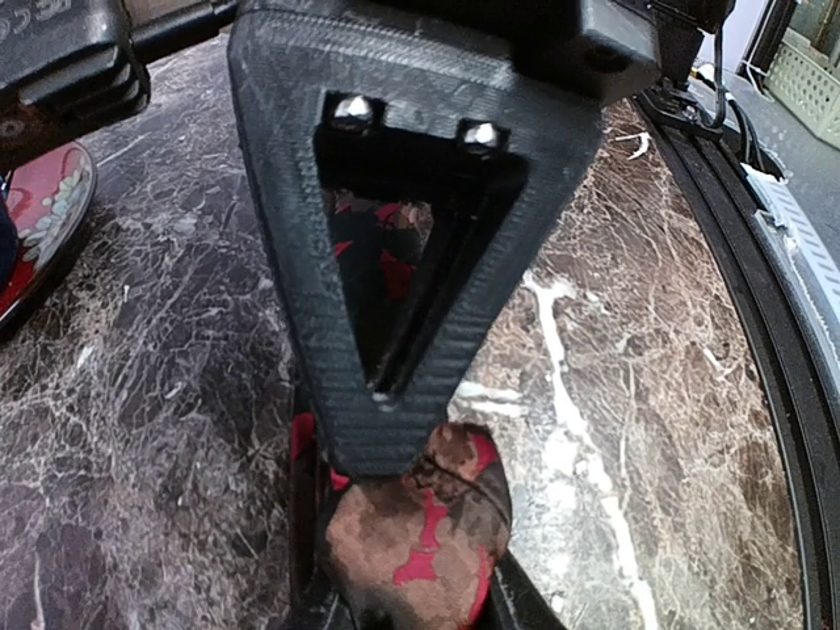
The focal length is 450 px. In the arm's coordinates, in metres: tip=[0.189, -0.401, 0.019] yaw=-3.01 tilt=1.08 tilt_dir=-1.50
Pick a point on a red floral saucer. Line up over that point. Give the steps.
Red floral saucer: at (50, 190)
Spot straight below the gripper: (419, 555)
Gap right in the picture ≈ -0.176 m
Gap up in the picture ≈ 0.136 m
Picture right, in the arm's axes = (cos(yaw), sin(yaw)) = (cos(-3.01), sin(-3.01)) = (-0.991, -0.131)
Picture up, in the arm's axes = (-sin(yaw), cos(yaw)) = (0.131, -0.991)
Move = gap right · picture right + gap up · picture up = -0.176 · (-0.991, -0.131) + 0.136 · (0.131, -0.991) = (0.192, -0.112) m
New position = tip + move = (0.189, -0.401) + (0.192, -0.112) = (0.381, -0.513) m
Length of the move = √(0.192² + (-0.112)²) = 0.222 m
Lined up before the move (within 0.02 m)? 0.222 ≥ 0.02, so no
